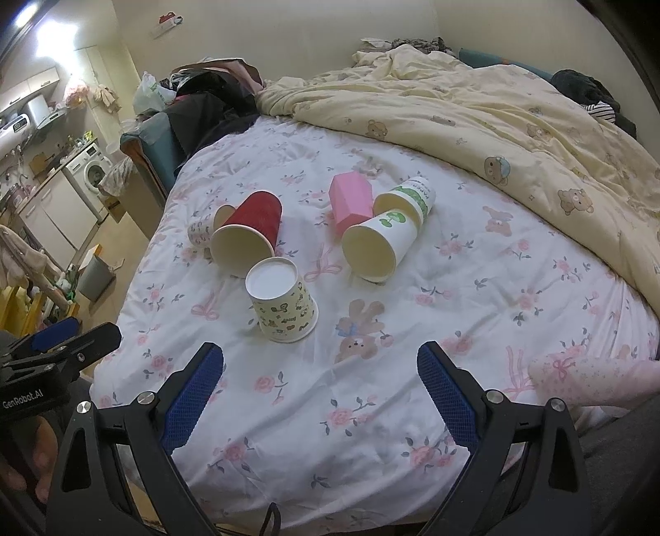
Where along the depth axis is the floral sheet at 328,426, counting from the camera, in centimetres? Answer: 19.1 centimetres.
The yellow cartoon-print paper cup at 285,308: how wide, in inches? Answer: 2.2 inches.
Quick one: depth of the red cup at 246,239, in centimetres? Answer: 29.3 centimetres.
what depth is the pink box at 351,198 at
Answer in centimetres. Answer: 32.7 centimetres.
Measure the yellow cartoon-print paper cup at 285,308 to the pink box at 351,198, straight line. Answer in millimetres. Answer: 179 millimetres.
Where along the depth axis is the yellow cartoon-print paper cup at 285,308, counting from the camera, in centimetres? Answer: 23.3 centimetres.
